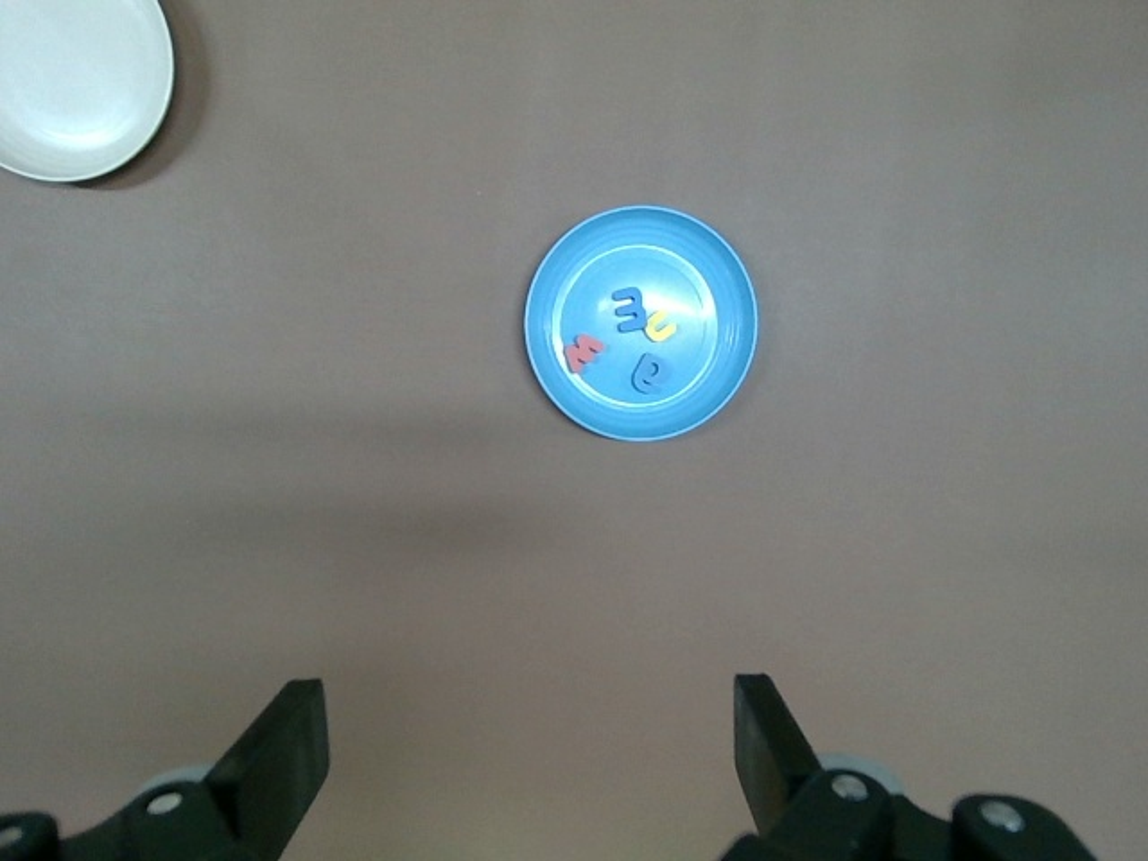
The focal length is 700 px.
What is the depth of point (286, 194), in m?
0.59
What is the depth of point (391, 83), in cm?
58.2
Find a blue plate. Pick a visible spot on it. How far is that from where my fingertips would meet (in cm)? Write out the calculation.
Where the fingertips would meet: at (532, 686), depth ≈ 16.4 cm
Blue plate: at (696, 268), depth ≈ 59.8 cm
Forward = object depth − fingertip depth = 59.8 − 16.4 = 43.4 cm
Right of the fingertips ≈ 11.3 cm
Down from the fingertips ≈ -20.2 cm
Straight-line distance = √(forward² + right² + down²) = √(43.4² + 11.3² + (-20.2)²) = 49.2 cm
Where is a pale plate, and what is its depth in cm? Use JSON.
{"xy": [81, 81], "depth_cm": 57.6}
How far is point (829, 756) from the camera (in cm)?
66.2
